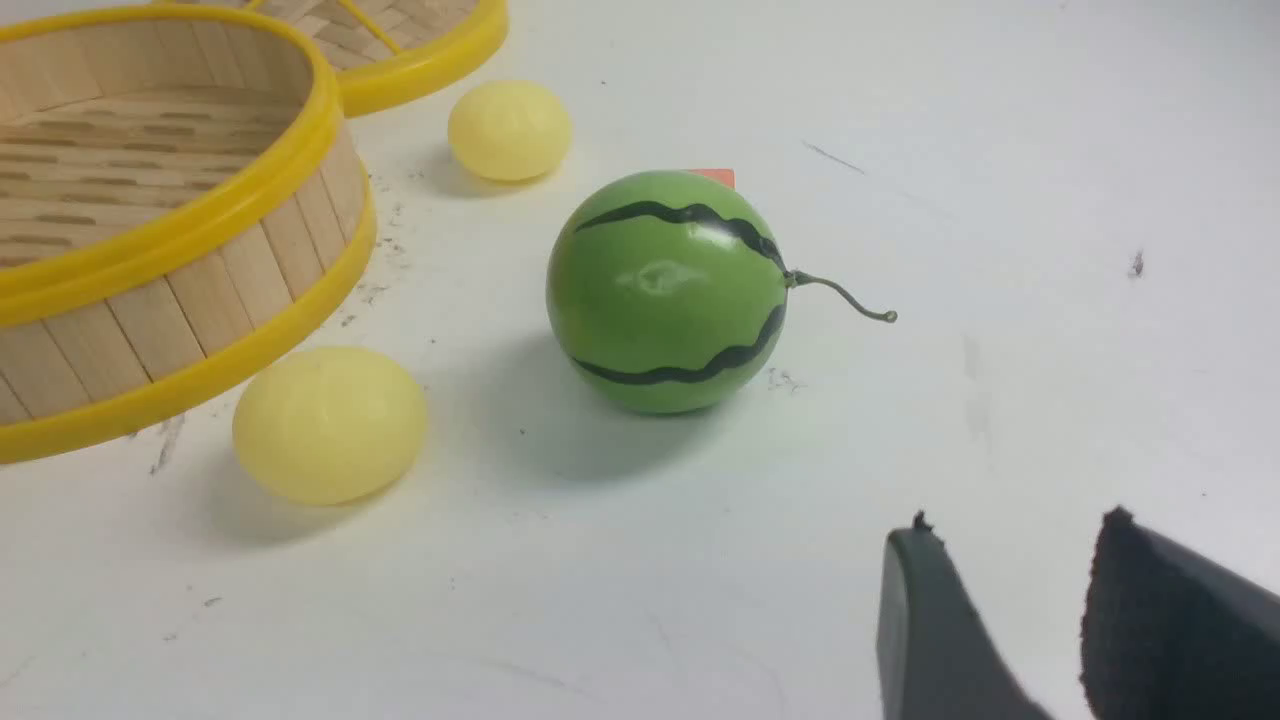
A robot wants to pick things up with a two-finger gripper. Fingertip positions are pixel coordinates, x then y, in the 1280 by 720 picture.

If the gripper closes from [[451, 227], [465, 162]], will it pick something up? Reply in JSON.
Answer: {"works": false, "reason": "finger_hits_object"}

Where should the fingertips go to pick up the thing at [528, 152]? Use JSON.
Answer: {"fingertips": [[434, 160], [594, 147]]}

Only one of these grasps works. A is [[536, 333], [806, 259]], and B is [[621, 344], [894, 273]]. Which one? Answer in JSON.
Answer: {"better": "A", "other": "slips"}

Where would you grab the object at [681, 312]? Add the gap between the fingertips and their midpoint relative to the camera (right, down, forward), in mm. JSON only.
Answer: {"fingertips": [[528, 289], [819, 293]], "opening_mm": 89, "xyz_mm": [4, -26, 277]}

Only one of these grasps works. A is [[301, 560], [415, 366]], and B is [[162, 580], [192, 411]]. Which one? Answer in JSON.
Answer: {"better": "A", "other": "misses"}

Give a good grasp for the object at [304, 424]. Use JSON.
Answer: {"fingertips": [[214, 502], [462, 404]]}

